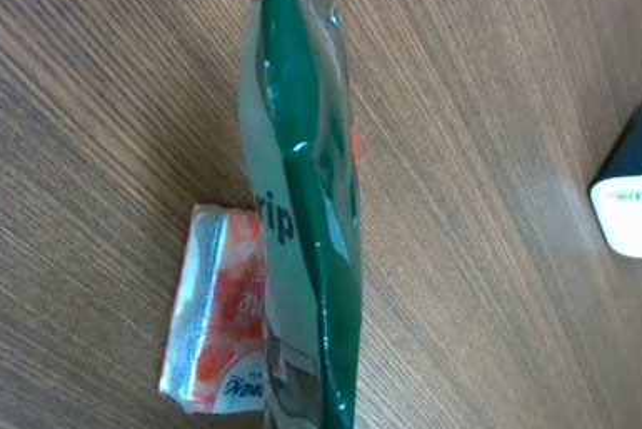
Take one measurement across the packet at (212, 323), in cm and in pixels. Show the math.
Actual span ≈ 7.4 cm
Opposite edges: (210, 413), (215, 207)
Apparent span = √((215 − 210)² + (413 − 207)²) = 206 px
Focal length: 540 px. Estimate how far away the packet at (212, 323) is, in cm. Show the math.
Depth = focal length × actual span / apparent span = 540 × 7.4 / 206 = 19.4 cm
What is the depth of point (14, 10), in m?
0.157
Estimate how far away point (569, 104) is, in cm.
34.9
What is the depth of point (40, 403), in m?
0.183
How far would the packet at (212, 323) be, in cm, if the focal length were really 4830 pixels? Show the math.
Depth = focal length × actual span / apparent span = 4830 × 7.4 / 206 = 173.5 cm
